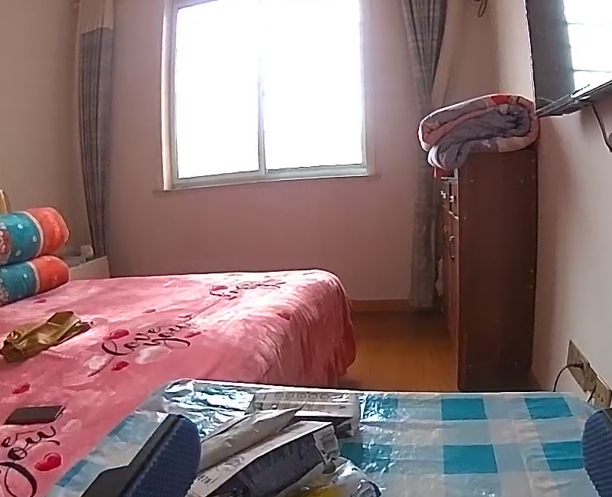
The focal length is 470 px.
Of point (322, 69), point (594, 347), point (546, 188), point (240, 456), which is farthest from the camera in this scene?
point (322, 69)

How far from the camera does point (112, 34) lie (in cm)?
304.2

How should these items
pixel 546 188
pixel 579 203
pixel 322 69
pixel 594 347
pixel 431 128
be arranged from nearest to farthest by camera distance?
1. pixel 594 347
2. pixel 579 203
3. pixel 546 188
4. pixel 431 128
5. pixel 322 69

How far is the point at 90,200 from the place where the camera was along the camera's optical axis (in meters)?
3.166

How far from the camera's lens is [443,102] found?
8.512 feet

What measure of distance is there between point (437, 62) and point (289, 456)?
263.7 centimetres

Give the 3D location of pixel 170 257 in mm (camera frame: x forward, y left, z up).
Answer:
(3202, 949, -52)

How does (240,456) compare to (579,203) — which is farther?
(579,203)

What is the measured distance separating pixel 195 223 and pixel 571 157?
8.081 ft

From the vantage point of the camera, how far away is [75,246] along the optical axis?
3098 mm

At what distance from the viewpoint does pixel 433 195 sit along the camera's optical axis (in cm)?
266.7

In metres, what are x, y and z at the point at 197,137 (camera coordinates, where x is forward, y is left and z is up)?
(3.195, 0.777, 0.774)

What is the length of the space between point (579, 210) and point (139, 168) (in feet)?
9.385

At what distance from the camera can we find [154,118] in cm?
311.9

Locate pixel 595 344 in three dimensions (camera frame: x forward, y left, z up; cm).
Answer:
(101.6, -72.7, -23.8)

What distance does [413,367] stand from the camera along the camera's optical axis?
2.013 m

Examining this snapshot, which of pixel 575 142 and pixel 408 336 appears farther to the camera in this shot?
pixel 408 336

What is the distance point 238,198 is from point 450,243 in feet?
5.018

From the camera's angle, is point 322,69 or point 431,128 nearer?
point 431,128

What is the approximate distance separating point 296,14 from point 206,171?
1.218m

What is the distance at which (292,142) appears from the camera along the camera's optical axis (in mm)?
3035

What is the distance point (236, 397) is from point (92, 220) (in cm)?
296.7

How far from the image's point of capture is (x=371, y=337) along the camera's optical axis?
8.100 feet
